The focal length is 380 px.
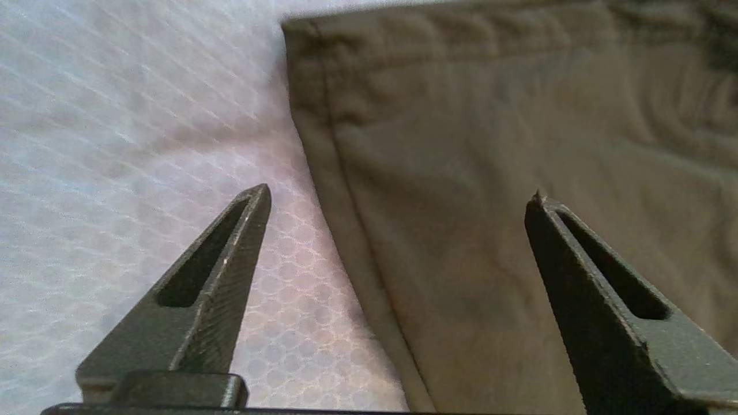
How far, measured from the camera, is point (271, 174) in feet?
0.472

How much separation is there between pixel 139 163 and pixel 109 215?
0.063 ft

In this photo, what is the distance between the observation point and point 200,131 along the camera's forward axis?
0.424ft

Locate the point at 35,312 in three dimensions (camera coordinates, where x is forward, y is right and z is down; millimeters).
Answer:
(115, -102, 30)

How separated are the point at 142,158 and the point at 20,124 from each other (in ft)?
0.106

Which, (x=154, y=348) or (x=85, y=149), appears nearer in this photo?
(x=154, y=348)

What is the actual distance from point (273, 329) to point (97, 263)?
6.3 cm

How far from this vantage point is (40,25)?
109mm

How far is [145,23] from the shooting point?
0.118 meters

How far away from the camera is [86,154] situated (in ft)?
0.384

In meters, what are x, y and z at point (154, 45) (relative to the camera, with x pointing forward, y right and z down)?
(0.120, -0.069, -0.055)

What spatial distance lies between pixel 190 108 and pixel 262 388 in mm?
105

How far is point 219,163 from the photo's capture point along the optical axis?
0.133 meters

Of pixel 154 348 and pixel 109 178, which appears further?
pixel 109 178

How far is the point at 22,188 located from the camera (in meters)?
0.112

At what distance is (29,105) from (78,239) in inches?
1.65

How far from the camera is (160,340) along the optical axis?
0.212ft

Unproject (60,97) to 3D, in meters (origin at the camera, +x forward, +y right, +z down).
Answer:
(0.113, -0.093, -0.036)

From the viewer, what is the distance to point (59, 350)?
11.7cm
